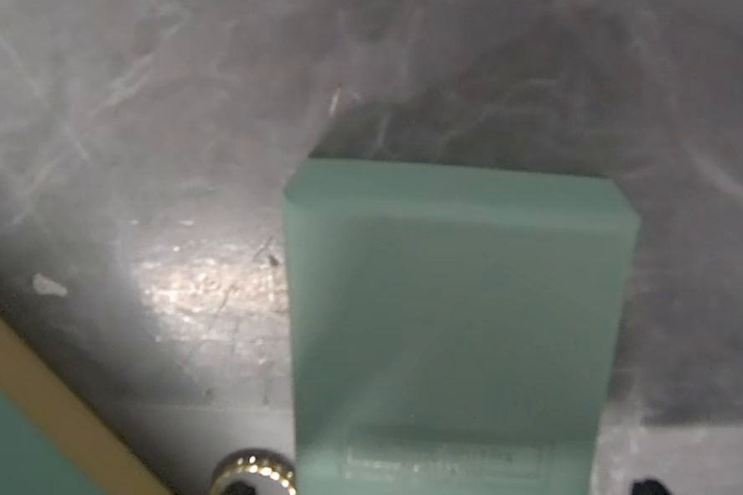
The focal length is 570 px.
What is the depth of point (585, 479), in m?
0.090
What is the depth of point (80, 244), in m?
0.102
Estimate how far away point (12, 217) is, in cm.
10.0
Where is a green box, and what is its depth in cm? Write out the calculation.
Pixel: (449, 412)
Endpoints: (294, 385), (601, 409)
Size in pixels = sqrt((601 - 294)^2 + (409 - 385)^2) = 308 px
Real size ≈ 4.7 cm
Depth = focal length * real size / size in pixels = 570 * 4.7 / 308 = 8.7 cm
